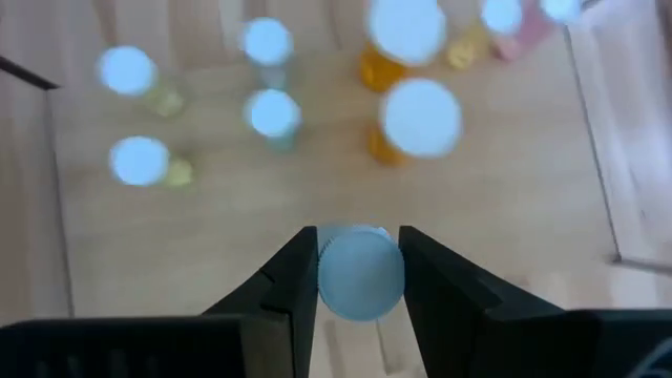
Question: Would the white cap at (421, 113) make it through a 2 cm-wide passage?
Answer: no

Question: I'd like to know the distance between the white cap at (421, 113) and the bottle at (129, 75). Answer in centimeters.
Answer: Straight line: 16.1 cm.

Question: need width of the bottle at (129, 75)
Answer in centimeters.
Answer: Probably around 2.3 cm.

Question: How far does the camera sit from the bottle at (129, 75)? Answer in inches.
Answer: It's 7.2 in away.

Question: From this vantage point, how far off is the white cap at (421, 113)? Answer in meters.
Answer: The white cap at (421, 113) sits about 0.191 m away.

